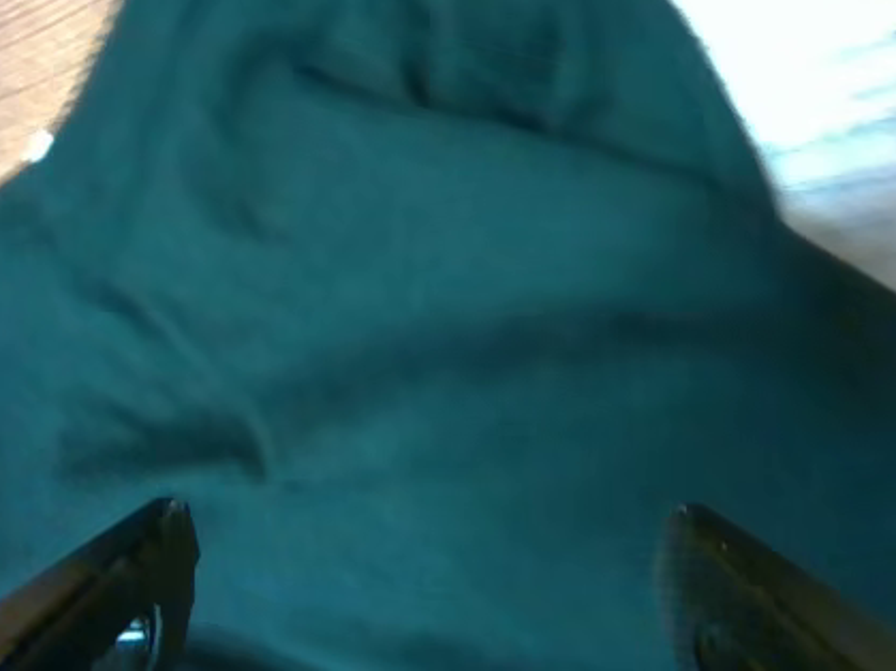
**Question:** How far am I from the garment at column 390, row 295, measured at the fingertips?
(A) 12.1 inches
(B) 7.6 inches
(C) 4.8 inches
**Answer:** C

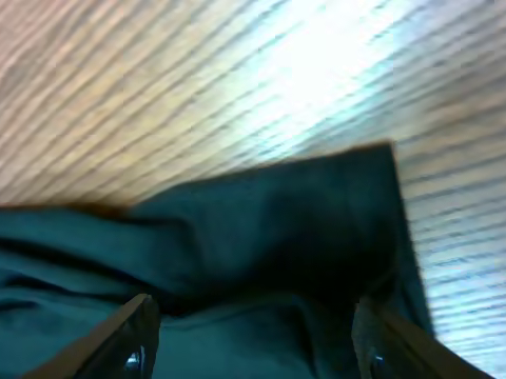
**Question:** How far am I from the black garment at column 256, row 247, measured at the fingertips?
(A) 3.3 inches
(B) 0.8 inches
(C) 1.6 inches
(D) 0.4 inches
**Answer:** A

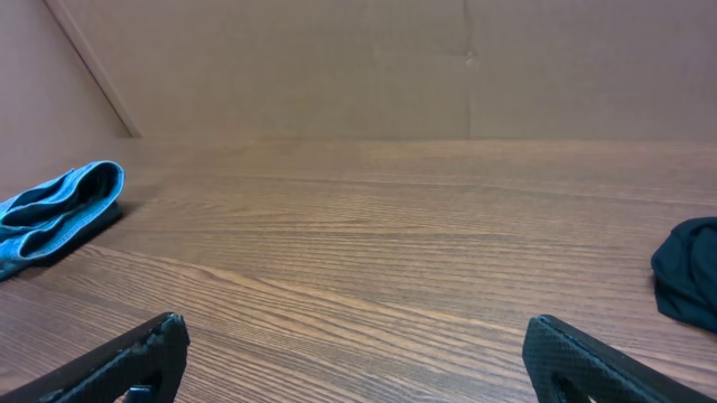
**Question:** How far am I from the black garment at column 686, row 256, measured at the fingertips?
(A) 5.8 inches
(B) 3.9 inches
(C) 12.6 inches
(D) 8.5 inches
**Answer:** C

